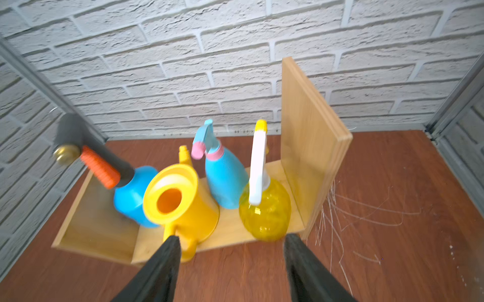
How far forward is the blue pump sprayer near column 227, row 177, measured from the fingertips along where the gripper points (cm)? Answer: 18.7cm
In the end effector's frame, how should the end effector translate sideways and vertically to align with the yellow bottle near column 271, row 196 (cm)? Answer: right by 5.7cm; down by 9.2cm
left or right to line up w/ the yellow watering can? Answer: left
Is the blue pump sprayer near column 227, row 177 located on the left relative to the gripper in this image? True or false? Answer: true
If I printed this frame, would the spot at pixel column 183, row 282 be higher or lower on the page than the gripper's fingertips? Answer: lower
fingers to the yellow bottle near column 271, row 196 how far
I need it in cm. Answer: 17.9cm
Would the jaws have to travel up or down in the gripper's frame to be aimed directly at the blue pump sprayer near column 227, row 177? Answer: down
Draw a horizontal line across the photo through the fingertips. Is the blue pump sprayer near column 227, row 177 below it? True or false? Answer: false
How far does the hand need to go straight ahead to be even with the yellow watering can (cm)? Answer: 13.7cm
